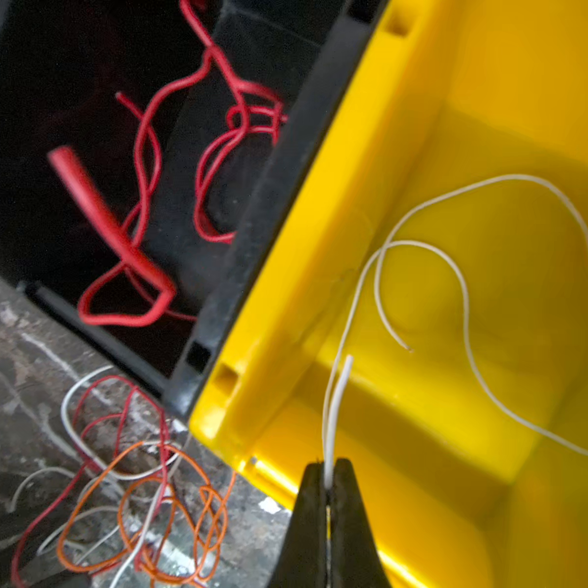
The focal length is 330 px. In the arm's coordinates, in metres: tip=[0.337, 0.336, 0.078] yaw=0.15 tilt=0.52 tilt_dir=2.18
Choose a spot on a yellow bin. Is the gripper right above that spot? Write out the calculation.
Yellow bin: pixel (521, 101)
Where the gripper would land: (362, 409)
Offset right in the image ≈ 0.059 m
Offset up in the image ≈ 0.112 m
Image right, in the arm's axes = (cos(yaw), sin(yaw)) = (cos(0.15), sin(0.15)) = (0.989, 0.149)
Image up, in the arm's axes = (-sin(yaw), cos(yaw)) = (-0.149, 0.989)
Move = offset right × image right + offset up × image up = 0.059 × (0.989, 0.149) + 0.112 × (-0.149, 0.989) = (0.042, 0.120) m
Target = tip + move = (0.337, 0.336) + (0.042, 0.120) = (0.379, 0.456) m
Distance to move = √(0.042² + 0.120²) = 0.127 m
Lined up (within 0.02 m)? 0.127 ≥ 0.02, so no
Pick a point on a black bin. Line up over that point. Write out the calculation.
Black bin: pixel (267, 214)
Where the gripper would land: (362, 409)
Offset right in the image ≈ -0.012 m
Offset up in the image ≈ 0.069 m
Image right, in the arm's axes = (cos(yaw), sin(yaw)) = (cos(0.15), sin(0.15)) = (0.989, 0.149)
Image up, in the arm's axes = (-sin(yaw), cos(yaw)) = (-0.149, 0.989)
Move = offset right × image right + offset up × image up = -0.012 × (0.989, 0.149) + 0.069 × (-0.149, 0.989) = (-0.022, 0.066) m
Target = tip + move = (0.337, 0.336) + (-0.022, 0.066) = (0.315, 0.402) m
Distance to move = √((-0.022)² + 0.066²) = 0.070 m
Lined up already (within 0.02 m)? 0.070 ≥ 0.02, so no
